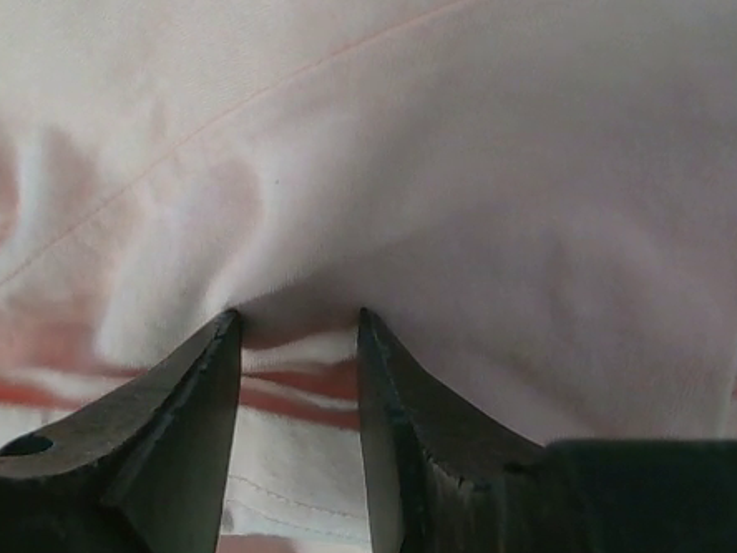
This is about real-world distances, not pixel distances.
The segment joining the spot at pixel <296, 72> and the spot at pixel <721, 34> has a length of 76 millimetres.
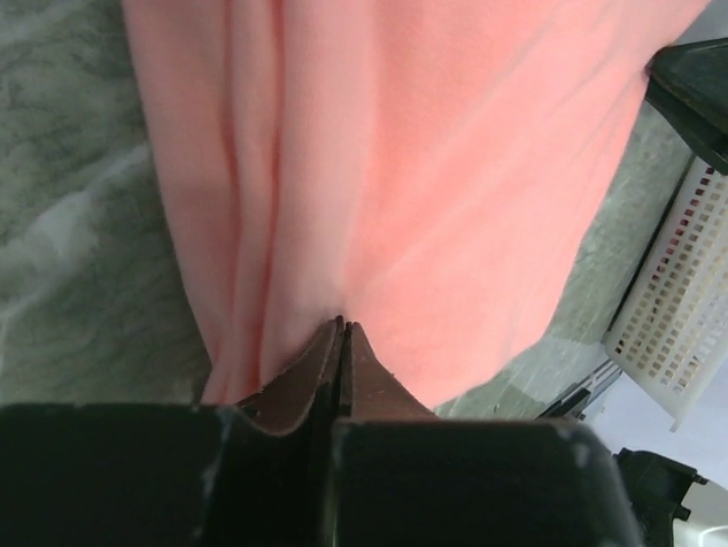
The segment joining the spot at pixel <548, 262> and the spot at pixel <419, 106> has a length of 146 millimetres.
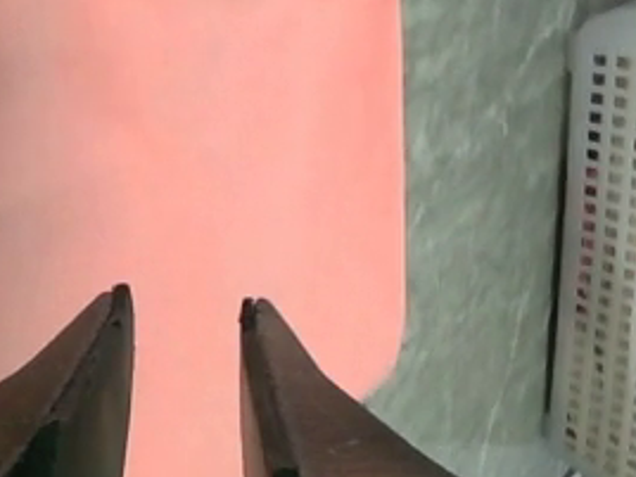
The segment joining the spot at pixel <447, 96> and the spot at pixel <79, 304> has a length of 228 millimetres.
